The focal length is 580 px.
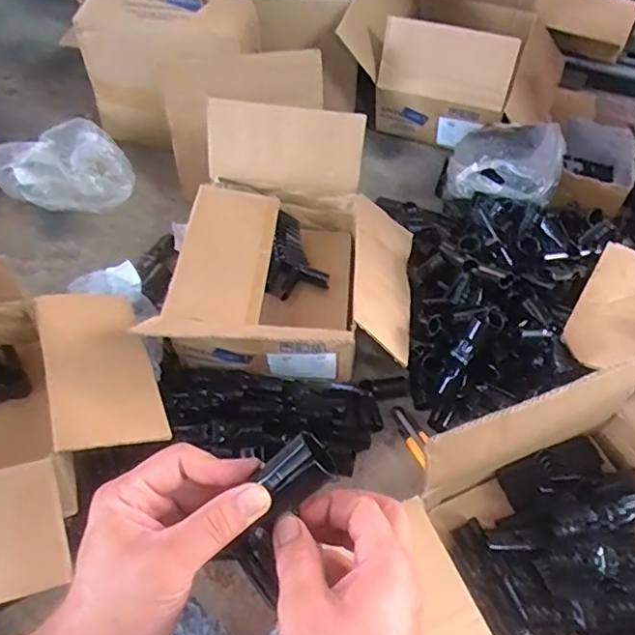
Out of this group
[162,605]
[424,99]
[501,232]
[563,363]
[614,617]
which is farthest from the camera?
[424,99]

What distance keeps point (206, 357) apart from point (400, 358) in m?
0.289

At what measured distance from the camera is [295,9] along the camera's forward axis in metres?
1.289

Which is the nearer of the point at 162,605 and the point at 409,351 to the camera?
the point at 162,605

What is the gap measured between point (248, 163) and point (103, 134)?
0.999 feet

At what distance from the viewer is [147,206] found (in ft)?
3.823

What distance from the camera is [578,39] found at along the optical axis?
143.1 cm

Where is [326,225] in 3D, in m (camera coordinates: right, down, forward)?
(0.016, -0.173, 1.098)

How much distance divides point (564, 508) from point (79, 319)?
695 millimetres

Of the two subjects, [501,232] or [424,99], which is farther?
[424,99]

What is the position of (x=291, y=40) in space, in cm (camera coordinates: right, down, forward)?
(-6.0, -63.8, 133.9)

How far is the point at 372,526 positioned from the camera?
0.330 m

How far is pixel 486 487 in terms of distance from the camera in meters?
0.778

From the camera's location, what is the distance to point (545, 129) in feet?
4.004

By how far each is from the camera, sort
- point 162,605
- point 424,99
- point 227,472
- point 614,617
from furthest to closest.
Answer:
point 424,99
point 614,617
point 227,472
point 162,605

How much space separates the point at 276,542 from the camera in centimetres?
33.6

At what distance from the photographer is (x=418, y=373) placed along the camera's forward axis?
920mm

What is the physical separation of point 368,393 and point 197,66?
662mm

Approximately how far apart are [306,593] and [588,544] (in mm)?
540

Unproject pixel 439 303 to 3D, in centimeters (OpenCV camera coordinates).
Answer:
(20.0, -2.4, 95.2)

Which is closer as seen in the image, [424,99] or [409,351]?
[409,351]

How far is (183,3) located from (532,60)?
78.6 cm

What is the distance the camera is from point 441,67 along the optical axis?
121.3cm
